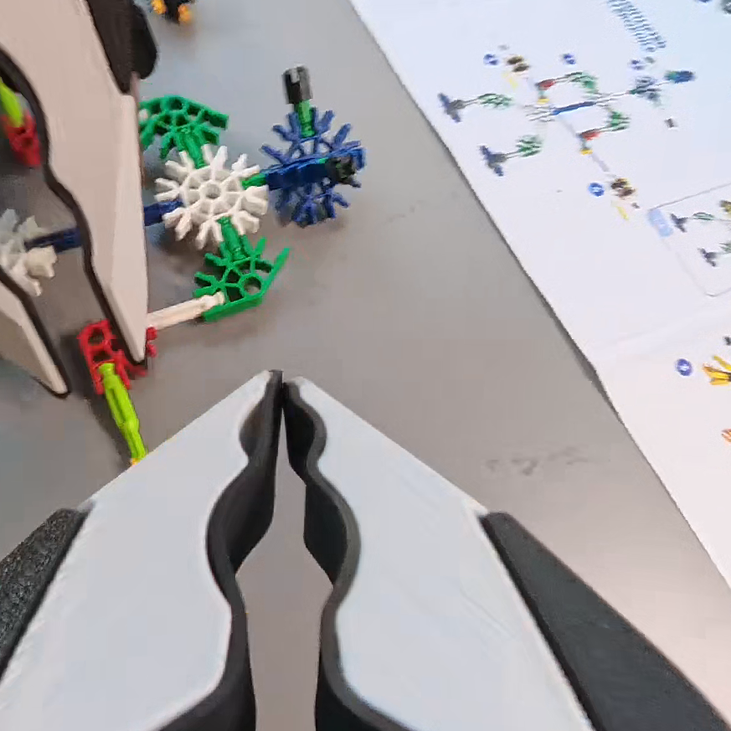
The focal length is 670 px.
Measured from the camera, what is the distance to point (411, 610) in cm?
7.9

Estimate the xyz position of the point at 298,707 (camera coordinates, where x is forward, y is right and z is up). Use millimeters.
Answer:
(176, -19, -97)

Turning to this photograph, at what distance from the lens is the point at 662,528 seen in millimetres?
232

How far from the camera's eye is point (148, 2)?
0.299 m

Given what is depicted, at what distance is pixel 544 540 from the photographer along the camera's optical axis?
8.65 inches

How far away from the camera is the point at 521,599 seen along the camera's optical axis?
0.082 meters

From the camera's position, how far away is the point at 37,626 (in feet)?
0.233

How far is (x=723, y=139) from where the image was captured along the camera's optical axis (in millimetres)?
335

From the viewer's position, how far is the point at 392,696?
0.067 meters

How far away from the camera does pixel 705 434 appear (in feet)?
0.837
